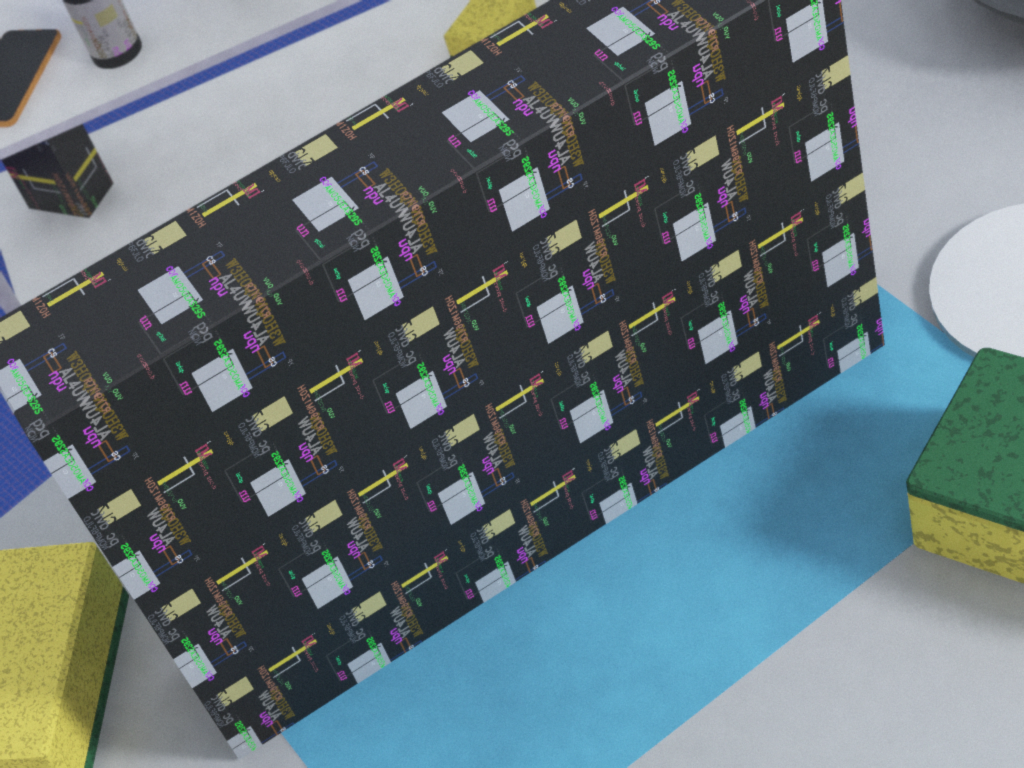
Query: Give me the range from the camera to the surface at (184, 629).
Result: The z-distance from the camera to the surface at (184, 629) is 26.3 in.
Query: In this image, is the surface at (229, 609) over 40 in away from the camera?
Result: No
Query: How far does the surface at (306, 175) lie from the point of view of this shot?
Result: The estimated depth of the surface at (306, 175) from the camera is 24.7 in.
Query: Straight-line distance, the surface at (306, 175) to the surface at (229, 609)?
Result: The estimated distance from the surface at (229, 609) to the surface at (306, 175) is 6.0 in.
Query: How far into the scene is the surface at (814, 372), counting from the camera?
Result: The range from the camera to the surface at (814, 372) is 30.2 in.
